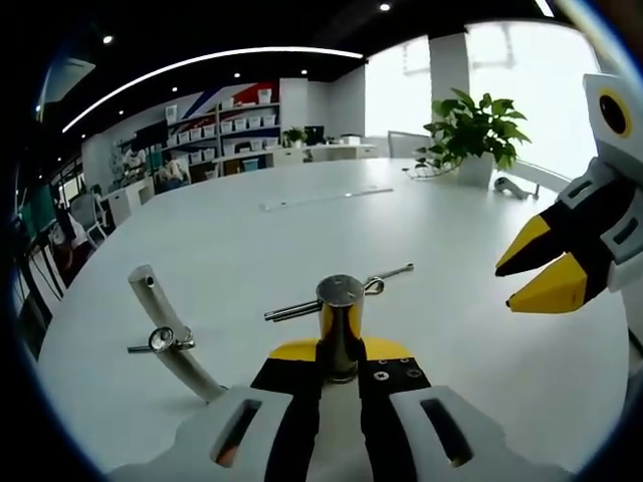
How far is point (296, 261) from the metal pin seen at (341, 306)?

146 millimeters

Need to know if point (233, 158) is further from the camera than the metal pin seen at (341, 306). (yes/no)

Yes

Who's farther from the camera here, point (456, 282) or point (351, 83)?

Point (351, 83)

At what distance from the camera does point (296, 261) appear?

220 millimeters

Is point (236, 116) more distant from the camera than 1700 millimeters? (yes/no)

Yes

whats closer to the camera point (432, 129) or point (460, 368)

Point (460, 368)

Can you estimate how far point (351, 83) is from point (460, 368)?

5440 millimeters

